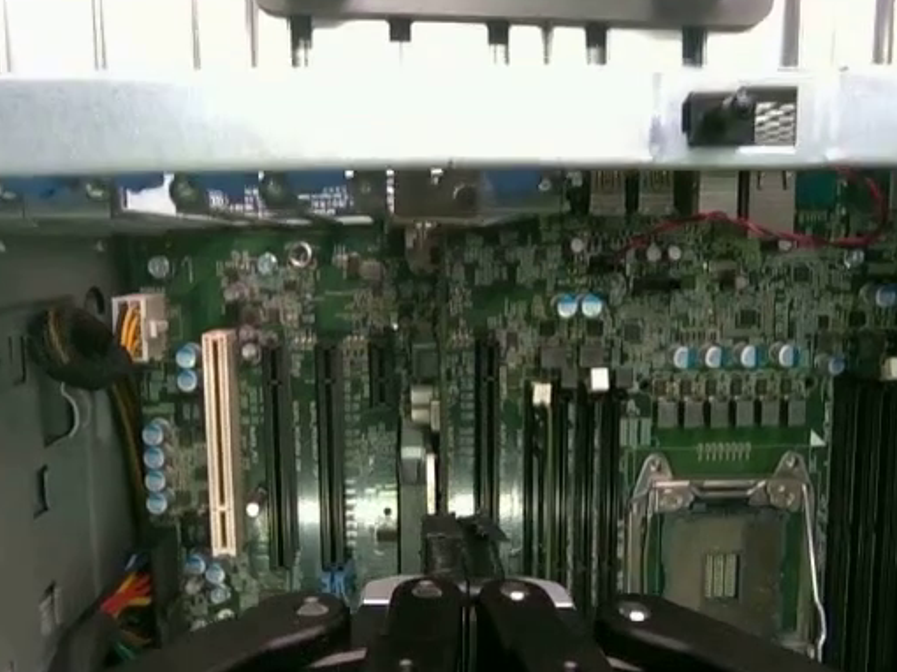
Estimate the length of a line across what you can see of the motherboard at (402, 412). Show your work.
Actual span ≈ 27.5 cm
Opposite edges: (143, 412), (834, 412)
Span in pixels = 834 - 143 = 691 px
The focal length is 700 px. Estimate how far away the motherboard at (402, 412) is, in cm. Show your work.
Distance = focal length × actual span / span in pixels = 700 × 27.5 / 691 = 27.9 cm
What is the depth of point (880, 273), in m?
0.272
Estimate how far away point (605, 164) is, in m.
0.117
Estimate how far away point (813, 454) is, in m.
0.278
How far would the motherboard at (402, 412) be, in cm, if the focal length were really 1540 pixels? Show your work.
Distance = focal length × actual span / span in pixels = 1540 × 27.5 / 691 = 61.3 cm
